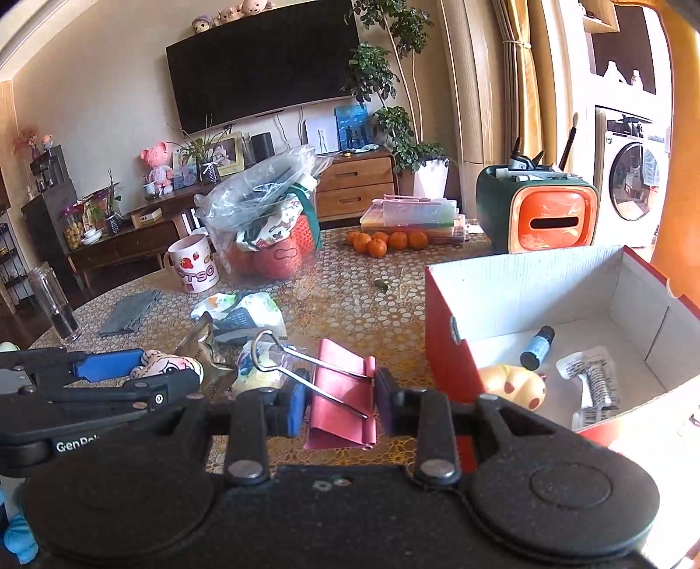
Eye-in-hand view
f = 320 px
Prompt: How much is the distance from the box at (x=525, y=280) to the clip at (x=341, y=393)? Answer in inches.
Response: Somewhere around 11 in.

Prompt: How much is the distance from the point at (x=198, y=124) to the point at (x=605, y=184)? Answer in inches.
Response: Somewhere around 95 in.

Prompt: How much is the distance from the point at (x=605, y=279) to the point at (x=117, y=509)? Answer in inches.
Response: Somewhere around 18 in.

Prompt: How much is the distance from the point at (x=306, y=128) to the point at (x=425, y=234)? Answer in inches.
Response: Somewhere around 64 in.

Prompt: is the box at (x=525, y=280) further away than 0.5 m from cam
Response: no

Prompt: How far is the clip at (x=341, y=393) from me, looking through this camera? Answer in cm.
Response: About 13 cm.

